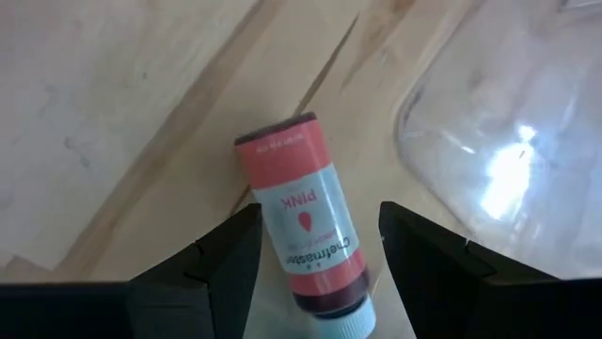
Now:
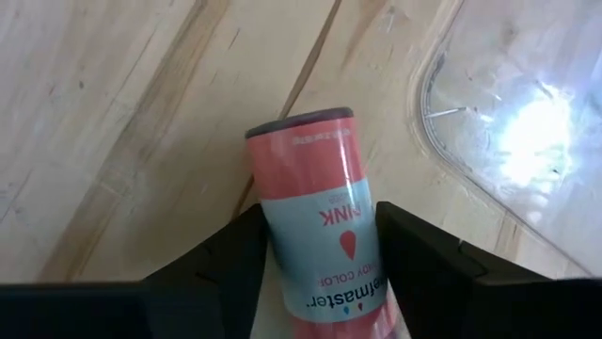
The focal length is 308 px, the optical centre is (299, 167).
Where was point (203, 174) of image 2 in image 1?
[227, 157]
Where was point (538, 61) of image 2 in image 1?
[495, 106]
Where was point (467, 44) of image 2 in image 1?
[440, 85]
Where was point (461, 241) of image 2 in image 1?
on the gripper
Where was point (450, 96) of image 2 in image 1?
[423, 123]
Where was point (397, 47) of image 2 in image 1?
[386, 80]
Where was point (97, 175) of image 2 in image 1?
[147, 145]
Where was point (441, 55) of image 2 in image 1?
[419, 91]
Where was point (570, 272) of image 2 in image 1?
hidden
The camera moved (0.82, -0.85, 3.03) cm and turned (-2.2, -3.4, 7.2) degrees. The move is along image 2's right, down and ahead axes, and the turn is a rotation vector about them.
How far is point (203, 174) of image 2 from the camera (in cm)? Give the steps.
Same point in image 1: (227, 157)
Lens distortion: small
Corrected for the turn = (227, 157) rotated by (2.2, 3.4, -7.2) degrees = (244, 153)
Disparity in x = 244 - 203 = 41 px
Pixels from centre = 244 - 299 = -55 px
Depth = (focal length · move right - pixels from centre · move ahead) / disparity = (308 · 0.82 - (-55) · 3.03) / 41 = (252.56 - (-166.65)) / 41 = 419.21 / 41 = 10.2 cm
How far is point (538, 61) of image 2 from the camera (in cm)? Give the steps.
Same point in image 1: (495, 106)
Lens distortion: small
Corrected for the turn = (495, 106) rotated by (2.2, 3.4, -7.2) degrees = (513, 64)
Disparity in x = 513 - 538 = -25 px
Pixels from centre = 513 - 299 = 214 px
Depth = (focal length · move right - pixels from centre · move ahead) / disparity = (308 · 0.82 - 214 · 3.03) / (-25) = (252.56 - 648.42) / (-25) = -395.86 / (-25) = 15.8 cm
